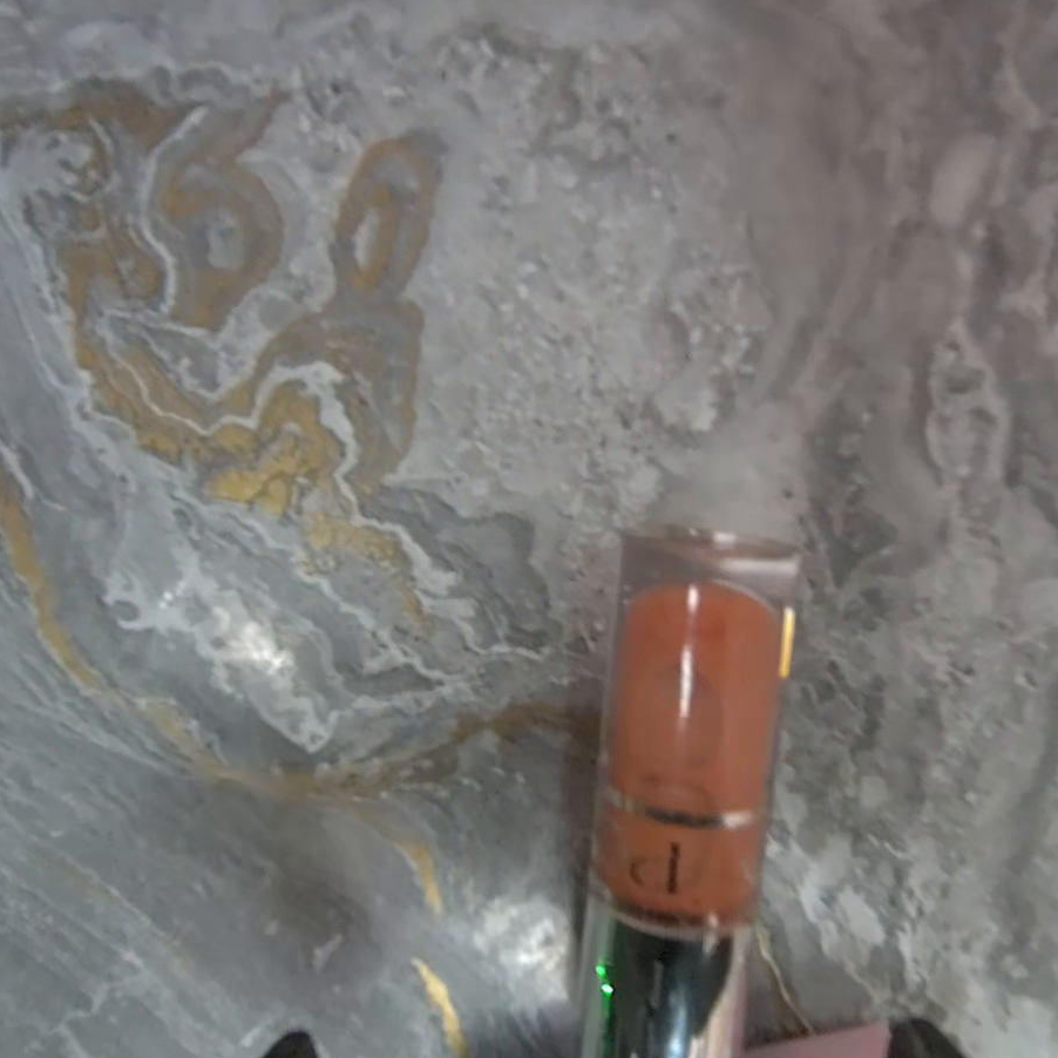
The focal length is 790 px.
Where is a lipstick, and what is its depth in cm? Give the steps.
Pixel: (700, 754)
Opposite edges: (595, 844), (762, 861)
Size in the image = sqrt((762 - 595)**2 + (861 - 844)**2) = 168 px
Physical size ~ 2.0 cm
Distance = focal length * physical size / size in the image = 790 * 2.0 / 168 = 9.4 cm
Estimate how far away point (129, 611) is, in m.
0.10
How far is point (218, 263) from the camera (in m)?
0.09
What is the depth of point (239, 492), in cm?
9.8
